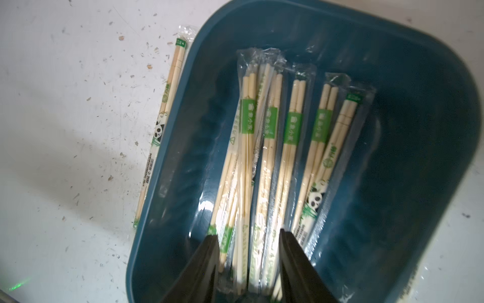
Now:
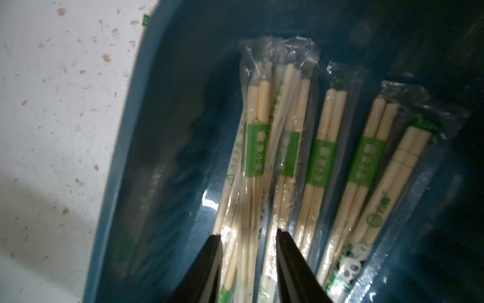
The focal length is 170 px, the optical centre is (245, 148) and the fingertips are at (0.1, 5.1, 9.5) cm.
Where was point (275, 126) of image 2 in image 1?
[260, 102]
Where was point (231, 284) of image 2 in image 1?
[233, 222]
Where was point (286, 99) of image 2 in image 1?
[266, 84]
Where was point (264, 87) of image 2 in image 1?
[252, 77]
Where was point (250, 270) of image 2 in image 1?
[247, 206]
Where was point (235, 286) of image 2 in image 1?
[236, 222]
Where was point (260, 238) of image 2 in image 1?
[254, 184]
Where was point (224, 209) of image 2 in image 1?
[229, 163]
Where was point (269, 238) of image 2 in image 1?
[260, 183]
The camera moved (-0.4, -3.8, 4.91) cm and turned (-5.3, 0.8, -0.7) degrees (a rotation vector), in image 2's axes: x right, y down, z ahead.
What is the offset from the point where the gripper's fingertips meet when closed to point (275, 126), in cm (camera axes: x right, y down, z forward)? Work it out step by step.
In image 1: (260, 102)
Lens distortion: small
Corrected for the turn = (260, 102) rotated by (5.3, -0.8, 0.7) degrees = (259, 85)
Disparity in y = 85 − 126 = -41 px
Pixels from centre = 85 − 148 = -63 px
Depth = (focal length × move down − pixels from centre × move ahead) ÷ disparity = (170 × (-3.8) − (-63) × 4.91) ÷ (-41) = (-646 − (-309.33)) ÷ (-41) = -336.67 ÷ (-41) = 8.2 cm
Right of the camera = (x − centre x) × depth ÷ focal length = (275 − 245) × 8.2 ÷ 170 = 1.4 cm
Down from the camera = (y − centre y) × depth ÷ focal length = (126 − 148) × 8.2 ÷ 170 = -1.1 cm
Offset = (right, down, depth) − fingertips = (1.4, -1.1, 8.2) − (0.1, 5.1, 9.5) = (1.3, -6.2, -1.3) cm
Between the fingers? no
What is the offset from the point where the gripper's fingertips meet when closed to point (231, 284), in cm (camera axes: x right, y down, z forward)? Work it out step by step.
In image 1: (233, 222)
Lens distortion: small
Corrected for the turn = (233, 222) rotated by (5.3, -0.8, 0.7) degrees = (230, 204)
Disparity in y = 204 − 284 = -80 px
Pixels from centre = 204 − 148 = 56 px
Depth = (focal length × move down − pixels from centre × move ahead) ÷ disparity = (170 × (-3.8) − 56 × 4.91) ÷ (-80) = (-646 − 274.96) ÷ (-80) = -920.96 ÷ (-80) = 11.5 cm
Right of the camera ≈ -1.0 cm
Down from the camera ≈ 8.6 cm
Offset = (right, down, depth) − fingertips = (-1.0, 8.6, 11.5) − (0.1, 5.1, 9.5) = (-1.1, 3.5, 2.0) cm
Between the fingers? no
